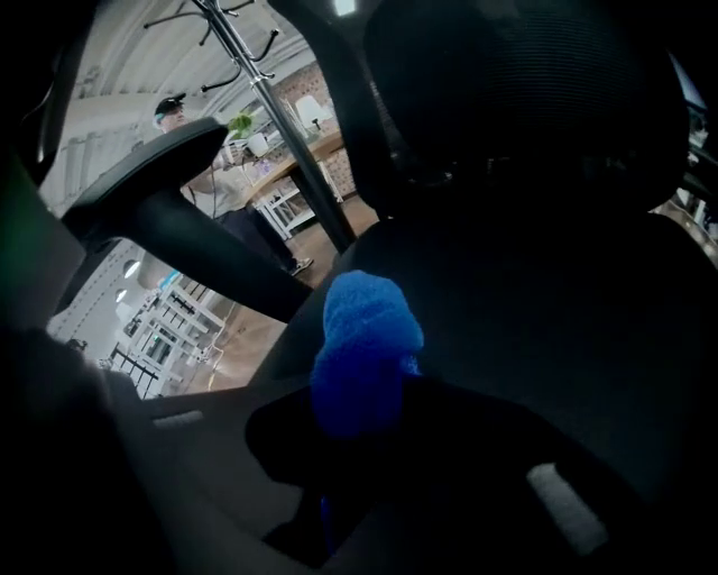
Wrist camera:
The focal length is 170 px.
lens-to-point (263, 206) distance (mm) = 2234
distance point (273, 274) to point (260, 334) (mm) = 1199
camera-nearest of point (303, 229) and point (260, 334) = point (260, 334)
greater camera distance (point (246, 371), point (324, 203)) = point (246, 371)
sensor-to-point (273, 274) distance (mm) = 173
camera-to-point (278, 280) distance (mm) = 179
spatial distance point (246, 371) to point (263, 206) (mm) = 2339
